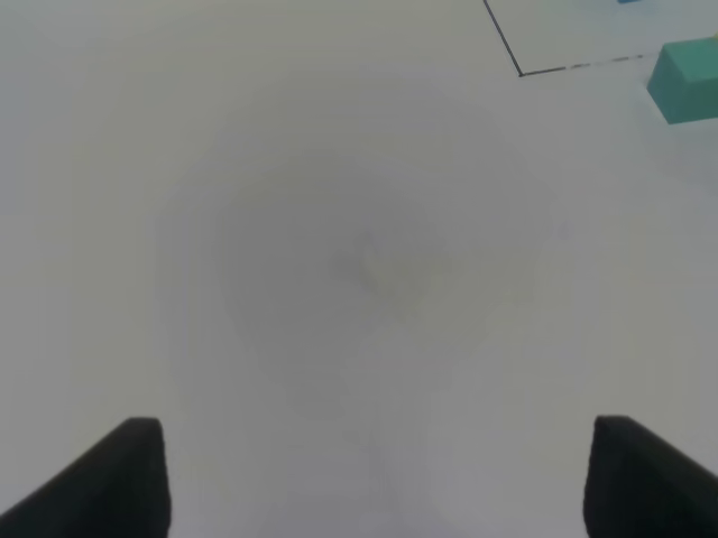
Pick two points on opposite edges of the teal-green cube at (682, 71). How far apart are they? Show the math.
Physical size: about 5.6 cm
Edge pixels: (682, 42), (682, 122)
Apparent size = 122 - 42 = 80 px
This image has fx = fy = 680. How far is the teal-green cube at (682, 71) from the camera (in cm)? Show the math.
Distance = focal length * physical size / apparent size = 680 * 5.6 / 80 = 47.6 cm
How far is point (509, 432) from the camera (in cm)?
35.9
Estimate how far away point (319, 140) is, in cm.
49.0
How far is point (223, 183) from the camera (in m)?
0.471
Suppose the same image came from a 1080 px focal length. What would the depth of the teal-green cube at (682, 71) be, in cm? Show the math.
Distance = focal length * physical size / apparent size = 1080 * 5.6 / 80 = 75.6 cm
